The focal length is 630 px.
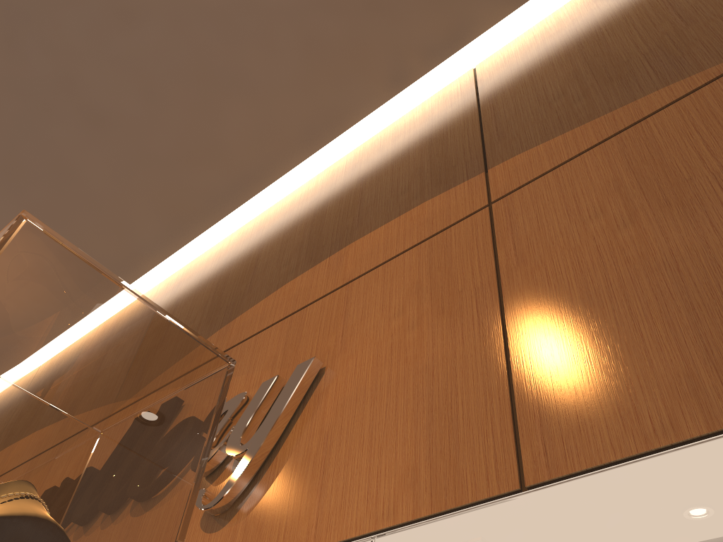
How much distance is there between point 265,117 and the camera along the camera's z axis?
2221mm

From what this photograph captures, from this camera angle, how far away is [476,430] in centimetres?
112

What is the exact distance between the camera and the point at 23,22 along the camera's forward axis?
2.05m

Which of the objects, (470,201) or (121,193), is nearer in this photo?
(470,201)

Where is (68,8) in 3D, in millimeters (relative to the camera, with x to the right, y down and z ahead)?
(-939, -844, 2009)

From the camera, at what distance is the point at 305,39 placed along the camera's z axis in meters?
2.01

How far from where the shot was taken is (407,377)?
1332mm

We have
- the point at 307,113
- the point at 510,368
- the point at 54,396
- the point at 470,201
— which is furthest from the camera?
the point at 307,113

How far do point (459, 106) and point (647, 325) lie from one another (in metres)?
1.14

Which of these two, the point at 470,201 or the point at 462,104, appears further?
the point at 462,104

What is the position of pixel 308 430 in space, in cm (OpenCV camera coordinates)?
(-12, 37, 145)

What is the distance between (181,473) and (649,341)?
74 centimetres

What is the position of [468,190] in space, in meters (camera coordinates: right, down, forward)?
(0.28, -0.21, 1.63)

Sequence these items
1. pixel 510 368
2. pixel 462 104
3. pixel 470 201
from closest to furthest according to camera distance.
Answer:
pixel 510 368 → pixel 470 201 → pixel 462 104

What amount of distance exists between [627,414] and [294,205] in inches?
65.1

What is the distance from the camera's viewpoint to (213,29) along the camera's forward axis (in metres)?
2.02

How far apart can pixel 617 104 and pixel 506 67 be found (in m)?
0.56

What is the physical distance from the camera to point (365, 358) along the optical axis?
1.47 m

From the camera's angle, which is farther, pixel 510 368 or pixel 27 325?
pixel 510 368

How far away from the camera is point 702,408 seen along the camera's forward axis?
874 mm

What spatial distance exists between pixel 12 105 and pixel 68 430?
192 centimetres

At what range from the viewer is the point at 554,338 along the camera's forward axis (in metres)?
1.13

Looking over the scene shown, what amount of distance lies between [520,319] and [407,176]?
81 centimetres
